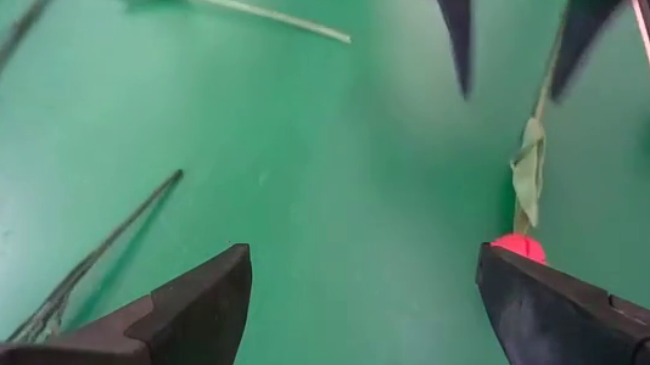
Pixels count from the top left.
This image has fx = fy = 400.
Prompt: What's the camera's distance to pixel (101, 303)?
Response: 0.271 meters

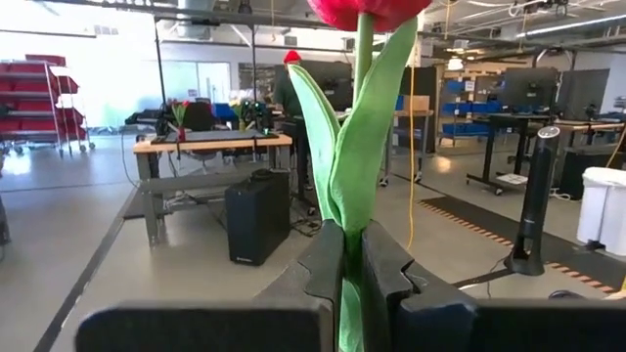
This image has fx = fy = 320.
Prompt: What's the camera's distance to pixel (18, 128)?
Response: 4.771 meters

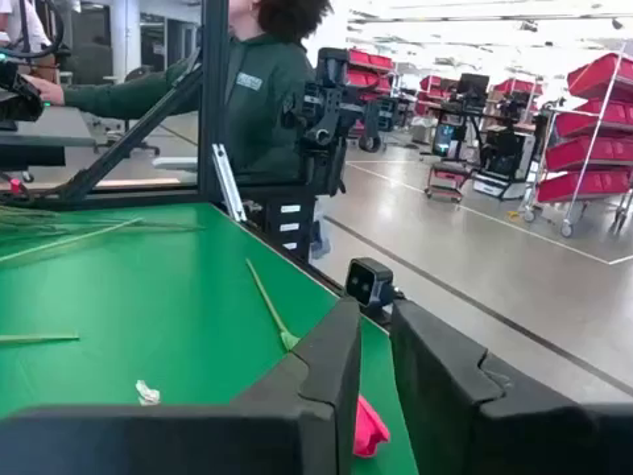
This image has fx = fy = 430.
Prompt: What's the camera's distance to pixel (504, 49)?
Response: 4.515 meters

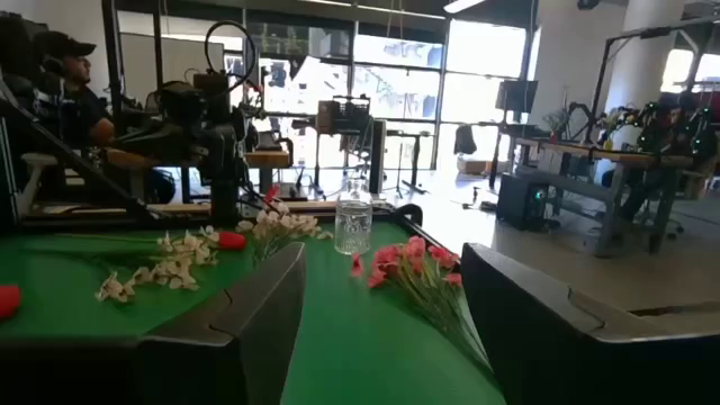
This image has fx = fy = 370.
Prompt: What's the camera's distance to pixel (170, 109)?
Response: 0.551 meters

